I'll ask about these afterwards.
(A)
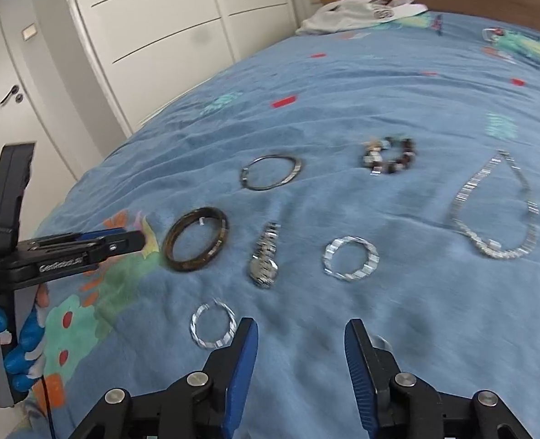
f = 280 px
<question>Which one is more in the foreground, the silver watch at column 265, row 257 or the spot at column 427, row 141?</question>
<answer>the silver watch at column 265, row 257</answer>
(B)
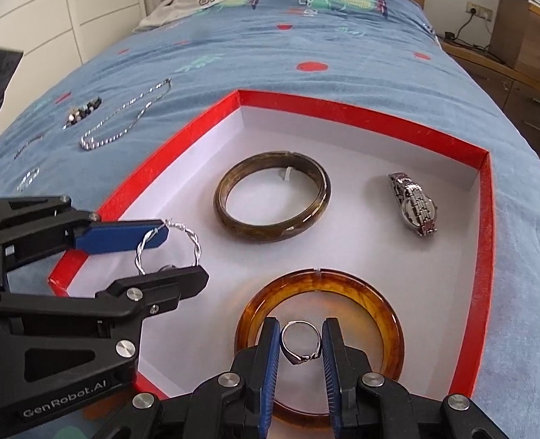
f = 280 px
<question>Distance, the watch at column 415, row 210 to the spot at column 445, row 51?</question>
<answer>about 135.5 centimeters</answer>
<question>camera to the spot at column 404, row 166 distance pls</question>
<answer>about 18.3 centimeters</answer>
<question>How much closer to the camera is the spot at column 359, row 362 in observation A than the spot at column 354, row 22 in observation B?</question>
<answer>63.6 centimeters</answer>
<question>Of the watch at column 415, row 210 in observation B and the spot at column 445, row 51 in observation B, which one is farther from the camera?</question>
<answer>the spot at column 445, row 51 in observation B</answer>
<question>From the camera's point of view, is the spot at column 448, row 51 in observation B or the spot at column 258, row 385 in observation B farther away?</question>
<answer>the spot at column 448, row 51 in observation B</answer>
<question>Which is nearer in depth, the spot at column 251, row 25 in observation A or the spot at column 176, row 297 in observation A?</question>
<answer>the spot at column 176, row 297 in observation A</answer>
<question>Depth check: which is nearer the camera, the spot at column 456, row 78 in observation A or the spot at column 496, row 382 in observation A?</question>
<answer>the spot at column 496, row 382 in observation A</answer>
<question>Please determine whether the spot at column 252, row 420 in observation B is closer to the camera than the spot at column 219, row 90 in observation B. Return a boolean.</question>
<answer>true</answer>
